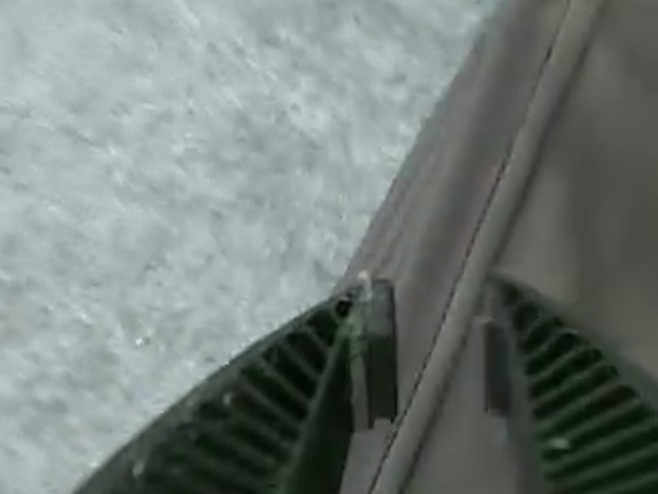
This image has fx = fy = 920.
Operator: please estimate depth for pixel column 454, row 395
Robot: Close to 18.0 cm.
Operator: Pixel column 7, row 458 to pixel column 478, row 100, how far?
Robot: Approximately 12.3 cm.
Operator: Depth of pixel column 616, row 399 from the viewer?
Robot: 10.0 cm from the camera.
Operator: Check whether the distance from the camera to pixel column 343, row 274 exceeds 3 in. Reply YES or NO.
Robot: YES
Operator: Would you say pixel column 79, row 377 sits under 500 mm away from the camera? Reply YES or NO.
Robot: YES
